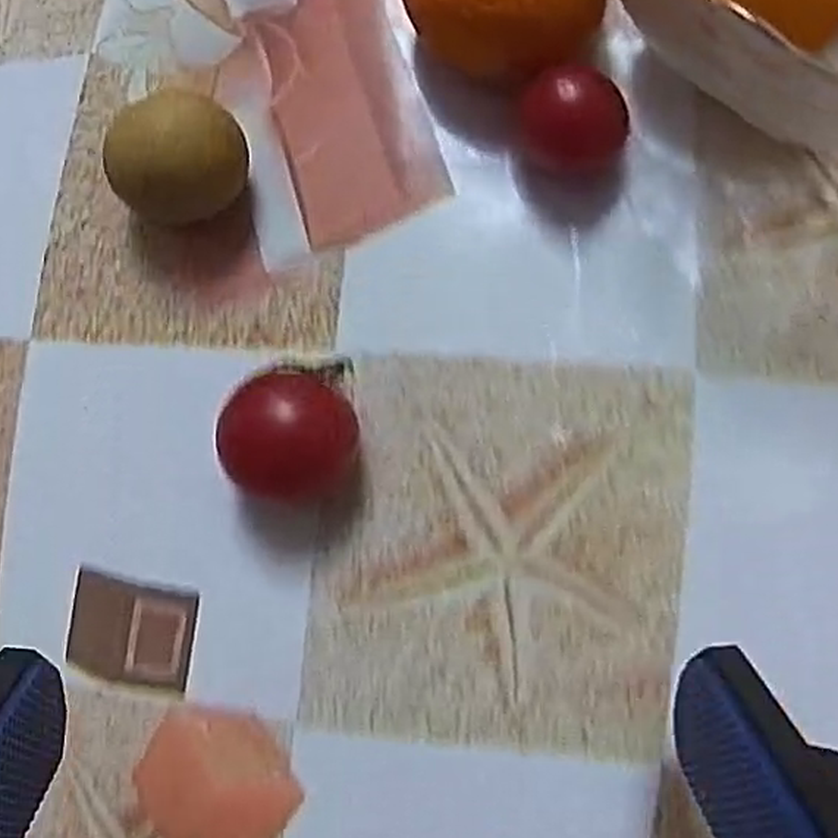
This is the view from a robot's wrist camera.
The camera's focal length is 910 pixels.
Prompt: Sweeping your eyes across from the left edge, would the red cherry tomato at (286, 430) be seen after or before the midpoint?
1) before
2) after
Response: 1) before

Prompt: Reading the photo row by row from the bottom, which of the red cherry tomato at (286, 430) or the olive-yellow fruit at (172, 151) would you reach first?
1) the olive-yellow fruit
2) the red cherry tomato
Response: 2) the red cherry tomato

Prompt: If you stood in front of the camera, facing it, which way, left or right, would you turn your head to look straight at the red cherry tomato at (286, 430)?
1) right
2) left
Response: 1) right

